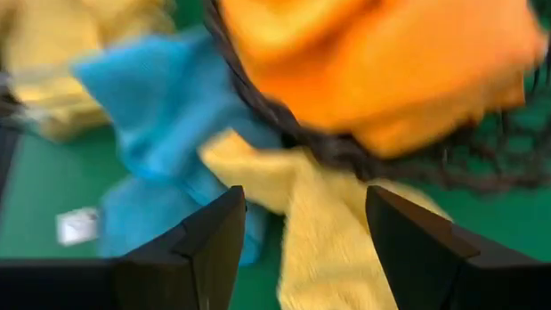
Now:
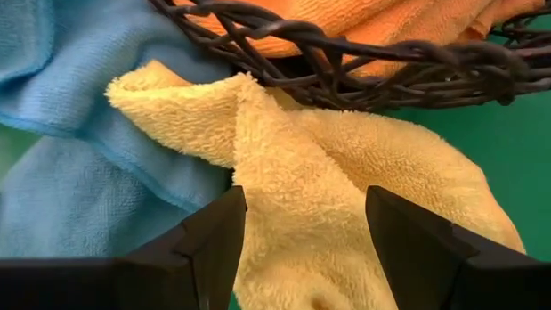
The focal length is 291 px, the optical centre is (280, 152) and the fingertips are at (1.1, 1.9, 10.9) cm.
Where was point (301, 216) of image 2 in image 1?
[331, 257]
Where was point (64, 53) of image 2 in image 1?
[174, 123]
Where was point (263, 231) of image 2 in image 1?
[304, 265]
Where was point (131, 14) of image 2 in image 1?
[217, 94]
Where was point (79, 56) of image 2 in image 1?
[184, 129]
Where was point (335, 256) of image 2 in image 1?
[349, 284]
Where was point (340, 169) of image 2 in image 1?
[359, 223]
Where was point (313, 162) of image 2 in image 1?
[343, 220]
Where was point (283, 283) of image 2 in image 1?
[315, 301]
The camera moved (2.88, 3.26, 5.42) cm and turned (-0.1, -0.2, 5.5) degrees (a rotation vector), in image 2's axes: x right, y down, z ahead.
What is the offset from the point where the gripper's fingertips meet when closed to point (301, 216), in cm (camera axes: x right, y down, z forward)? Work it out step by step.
In image 1: (331, 257)
Lens distortion: small
Without the rotation = (331, 257) rotated by (0.1, 0.2, -5.5) degrees = (342, 251)
Shift in x = 342 - 301 = 41 px
Pixels from centre = 342 - 280 = 62 px
Depth = (focal length * move right - pixels from centre * move ahead) / shift = (291 * 2.88 - 62 * 5.42) / 41 = (838.08 - 336.04) / 41 = 502.04 / 41 = 12.2 cm
Right of the camera = (x - centre x) * depth / focal length = (301 - 280) * 12.2 / 291 = 0.9 cm
Down from the camera = (y - centre y) * depth / focal length = (216 - 152) * 12.2 / 291 = 2.7 cm
From the fingertips = (right, down, depth) - fingertips = (0.9, 2.7, 12.2) - (1.1, 1.9, 10.9) = (-0.2, 0.8, 1.3) cm
Would closing now pinch that exact spot? maybe
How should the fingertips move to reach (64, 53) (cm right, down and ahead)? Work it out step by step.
In image 1: (174, 123)
Lens distortion: small
Without the rotation = (174, 123) rotated by (0.1, 0.2, -5.5) degrees = (173, 133)
Shift in x = 173 - 64 = 109 px
Pixels from centre = 173 - 280 = -107 px
Depth = (focal length * move right - pixels from centre * move ahead) / shift = (291 * 2.88 - (-107) * 5.42) / 109 = (838.08 - (-579.94)) / 109 = 1418.02 / 109 = 13.0 cm
Right of the camera ~ -9.8 cm
Down from the camera ~ -4.5 cm
From the fingertips = (right, down, depth) - fingertips = (-9.8, -4.5, 13.0) - (1.1, 1.9, 10.9) = (-10.9, -6.4, 2.1) cm
Would closing now pinch that exact spot? no
